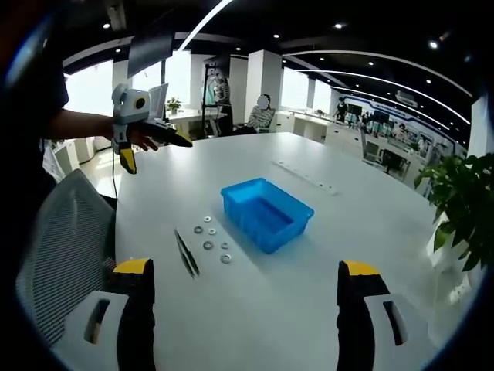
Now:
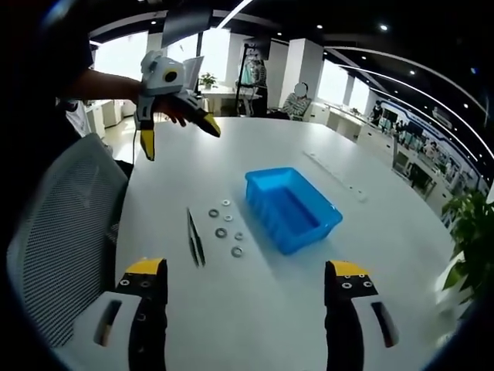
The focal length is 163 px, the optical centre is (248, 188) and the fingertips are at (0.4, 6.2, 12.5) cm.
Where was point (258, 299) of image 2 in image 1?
[252, 296]
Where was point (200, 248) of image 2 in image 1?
[193, 261]
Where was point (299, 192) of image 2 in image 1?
[273, 199]
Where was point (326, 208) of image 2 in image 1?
[299, 207]
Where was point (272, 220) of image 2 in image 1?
[251, 227]
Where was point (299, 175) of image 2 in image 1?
[270, 184]
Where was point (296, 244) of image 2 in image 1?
[277, 243]
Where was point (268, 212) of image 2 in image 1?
[246, 220]
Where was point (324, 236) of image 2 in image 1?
[301, 231]
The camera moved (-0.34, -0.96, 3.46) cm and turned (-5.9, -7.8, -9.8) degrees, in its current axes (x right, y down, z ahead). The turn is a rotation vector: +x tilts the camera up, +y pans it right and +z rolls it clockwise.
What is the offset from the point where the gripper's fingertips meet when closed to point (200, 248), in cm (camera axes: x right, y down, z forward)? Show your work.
In image 1: (193, 261)
Lens distortion: too large to triangulate
Depth ≈ 23.0 cm
Right of the camera ≈ -7.3 cm
Down from the camera ≈ 9.1 cm
Offset = (right, down, depth) - fingertips = (-7.3, 9.1, 23.0) - (0.4, 6.2, 12.5) = (-7.7, 2.9, 10.5) cm
Between the fingers? no
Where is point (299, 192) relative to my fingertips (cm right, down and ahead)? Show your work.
In image 1: (273, 199)
Lens distortion: small
With the camera's turn undone = (273, 199) rotated by (5.9, 7.8, 9.8) degrees = (295, 188)
Shift in x = 295 - 299 = -4 px, too small to triangulate
Depth ≈ 34.1 cm
Right of the camera ≈ 11.2 cm
Down from the camera ≈ 0.9 cm
Offset = (right, down, depth) - fingertips = (11.2, 0.9, 34.1) - (0.4, 6.2, 12.5) = (10.8, -5.3, 21.6) cm
Between the fingers? no
